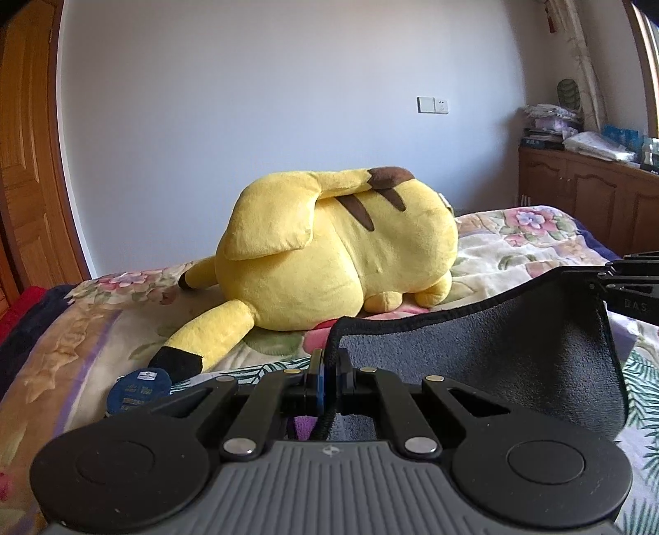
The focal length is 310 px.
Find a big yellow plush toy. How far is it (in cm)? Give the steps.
Pixel: (330, 255)
Opposite edges: (267, 175), (312, 327)
Size in pixels = sqrt((312 - 267)^2 + (327 - 175)^2) = 159 px
Physical size: about 21.9 cm
Depth = focal length * physical size / size in pixels = 310 * 21.9 / 159 = 42.7 cm
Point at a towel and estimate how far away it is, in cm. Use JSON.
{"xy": [486, 362], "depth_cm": 18.8}
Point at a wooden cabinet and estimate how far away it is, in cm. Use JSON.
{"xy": [585, 198], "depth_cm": 102.3}
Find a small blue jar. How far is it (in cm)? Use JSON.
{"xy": [138, 389], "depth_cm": 22.0}
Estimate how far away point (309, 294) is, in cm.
39.9
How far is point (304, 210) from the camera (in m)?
0.388
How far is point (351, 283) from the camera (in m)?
0.423
